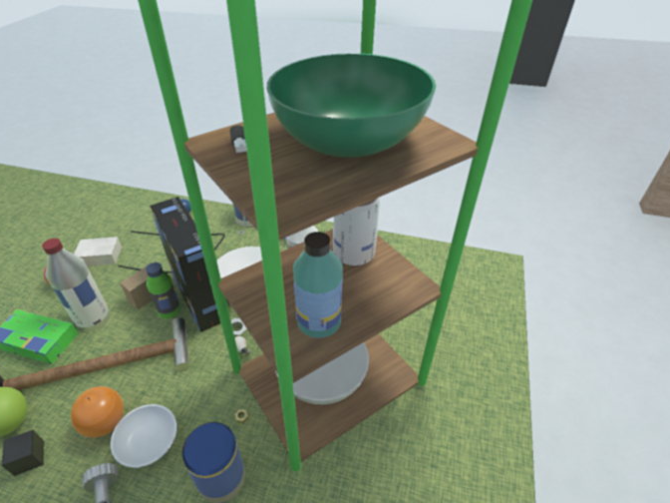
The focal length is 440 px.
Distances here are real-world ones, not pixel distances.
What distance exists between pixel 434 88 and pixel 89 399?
670mm

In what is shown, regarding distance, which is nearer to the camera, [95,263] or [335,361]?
[335,361]

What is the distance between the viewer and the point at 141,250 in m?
1.051

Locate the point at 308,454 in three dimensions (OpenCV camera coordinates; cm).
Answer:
(-4.2, 31.8, 69.1)

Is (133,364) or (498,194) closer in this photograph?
(133,364)

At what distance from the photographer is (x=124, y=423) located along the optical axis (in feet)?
2.318

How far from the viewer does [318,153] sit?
47.2 centimetres

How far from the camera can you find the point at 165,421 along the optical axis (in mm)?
723

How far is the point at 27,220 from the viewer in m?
1.134

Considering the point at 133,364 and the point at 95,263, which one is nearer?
the point at 133,364

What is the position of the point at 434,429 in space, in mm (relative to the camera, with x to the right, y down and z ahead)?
(162, 293, 737)

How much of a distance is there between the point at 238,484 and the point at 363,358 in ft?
0.915

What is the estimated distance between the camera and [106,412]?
0.678 m

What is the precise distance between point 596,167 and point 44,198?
268.5cm

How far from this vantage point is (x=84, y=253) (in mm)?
990

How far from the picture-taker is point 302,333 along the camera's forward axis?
579 millimetres

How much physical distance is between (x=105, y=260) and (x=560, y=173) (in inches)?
93.98
